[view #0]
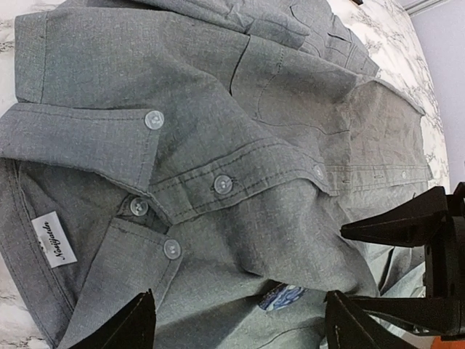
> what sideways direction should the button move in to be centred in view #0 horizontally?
right
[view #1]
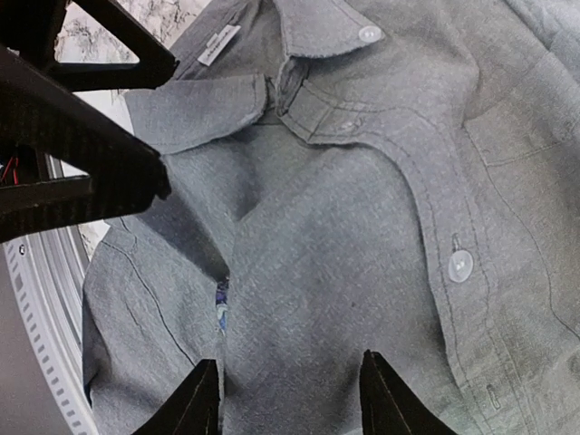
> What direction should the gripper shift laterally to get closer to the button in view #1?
right
